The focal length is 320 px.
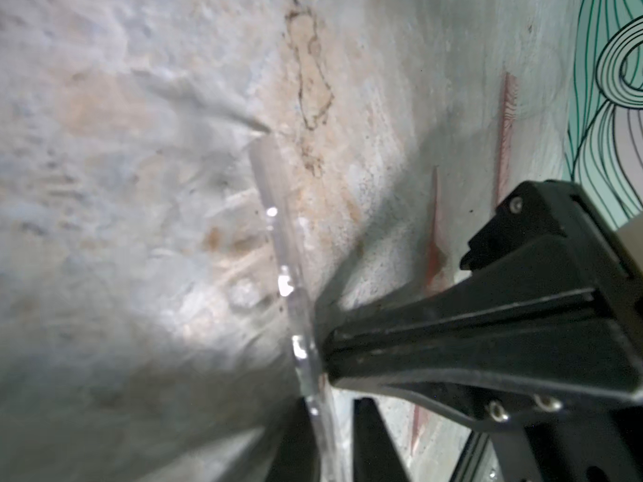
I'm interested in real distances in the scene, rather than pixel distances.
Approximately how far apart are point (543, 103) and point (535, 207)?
25.8 centimetres

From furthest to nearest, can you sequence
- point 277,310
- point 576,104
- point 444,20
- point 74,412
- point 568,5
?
point 576,104, point 568,5, point 444,20, point 277,310, point 74,412

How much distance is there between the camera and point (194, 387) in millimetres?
71

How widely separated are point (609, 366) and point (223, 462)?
0.100 m

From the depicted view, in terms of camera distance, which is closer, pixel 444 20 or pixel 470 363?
pixel 470 363

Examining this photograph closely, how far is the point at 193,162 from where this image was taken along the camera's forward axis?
0.064 m

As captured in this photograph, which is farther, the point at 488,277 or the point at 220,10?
the point at 488,277

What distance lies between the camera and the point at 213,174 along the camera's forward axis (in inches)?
2.66

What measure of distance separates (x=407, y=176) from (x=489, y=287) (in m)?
0.052

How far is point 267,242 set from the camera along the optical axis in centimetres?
8.0

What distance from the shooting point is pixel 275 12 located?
0.240 ft

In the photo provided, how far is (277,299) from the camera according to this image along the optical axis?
3.34 inches

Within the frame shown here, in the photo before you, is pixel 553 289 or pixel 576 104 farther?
pixel 576 104

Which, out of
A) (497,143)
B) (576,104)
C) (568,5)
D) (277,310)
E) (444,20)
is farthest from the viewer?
(576,104)

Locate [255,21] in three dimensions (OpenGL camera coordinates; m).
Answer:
(-0.015, 0.046, -0.070)

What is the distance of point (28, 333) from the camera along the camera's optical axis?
0.050m

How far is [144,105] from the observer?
57 millimetres

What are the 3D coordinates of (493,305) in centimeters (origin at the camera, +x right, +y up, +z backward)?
(5.1, -1.8, -9.2)

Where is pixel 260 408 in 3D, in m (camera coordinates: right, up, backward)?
(-0.016, -0.041, -0.085)

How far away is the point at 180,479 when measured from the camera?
0.234 feet

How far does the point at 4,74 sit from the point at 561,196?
0.155 meters

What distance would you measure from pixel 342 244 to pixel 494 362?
0.053m
